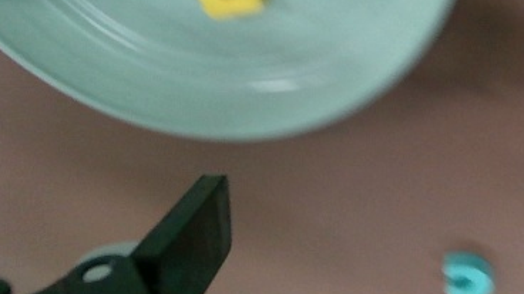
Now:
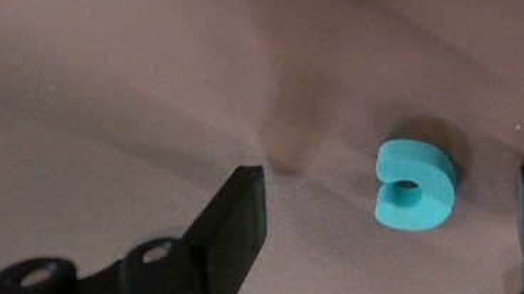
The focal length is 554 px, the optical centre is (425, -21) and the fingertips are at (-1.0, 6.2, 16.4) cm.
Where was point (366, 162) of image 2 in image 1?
[437, 264]
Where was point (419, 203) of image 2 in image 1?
[472, 288]
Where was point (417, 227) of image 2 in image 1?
out of view
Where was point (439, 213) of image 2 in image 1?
[483, 292]
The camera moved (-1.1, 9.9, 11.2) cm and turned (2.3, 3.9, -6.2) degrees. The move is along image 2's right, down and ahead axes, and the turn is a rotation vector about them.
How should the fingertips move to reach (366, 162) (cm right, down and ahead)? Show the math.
In image 1: (437, 264)
Lens distortion: small
Corrected for the turn = (437, 264) rotated by (-2.3, -3.9, 6.2) degrees = (366, 291)
Disparity in y = 291 − 162 = 129 px
Pixels from centre = 291 − (-21) = 312 px
Depth = (focal length × move down − pixels from centre × move ahead) ÷ disparity = (554 × 9.9 − 312 × 11.2) ÷ 129 = (5484.6 − 3494.4) ÷ 129 = 1990.2 ÷ 129 = 15.4 cm
Right of the camera = (x − centre x) × depth ÷ focal length = (366 − 425) × 15.4 ÷ 554 = -1.6 cm
Down from the camera = (y − centre y) × depth ÷ focal length = (162 − (-21)) × 15.4 ÷ 554 = 5.1 cm
From the fingertips = (right, down, depth) − fingertips = (-1.6, 5.1, 15.4) − (-1.0, 6.2, 16.4) = (-0.6, -1.1, -1.0) cm
Between the fingers? maybe
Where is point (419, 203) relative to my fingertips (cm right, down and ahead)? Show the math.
In image 1: (472, 288)
Lens distortion: small
Corrected for the turn = (472, 288) rotated by (-2.3, -3.9, 6.2) degrees = (399, 319)
Disparity in y = 319 − 203 = 116 px
Pixels from centre = 319 − (-21) = 340 px
Depth = (focal length × move down − pixels from centre × move ahead) ÷ disparity = (554 × 9.9 − 340 × 11.2) ÷ 116 = (5484.6 − 3808) ÷ 116 = 1676.6 ÷ 116 = 14.5 cm
Right of the camera = (x − centre x) × depth ÷ focal length = (419 − 425) × 14.5 ÷ 554 = -0.2 cm
Down from the camera = (y − centre y) × depth ÷ focal length = (203 − (-21)) × 14.5 ÷ 554 = 5.9 cm
From the fingertips = (right, down, depth) − fingertips = (-0.2, 5.9, 14.5) − (-1.0, 6.2, 16.4) = (0.8, -0.3, -1.9) cm
Between the fingers? yes
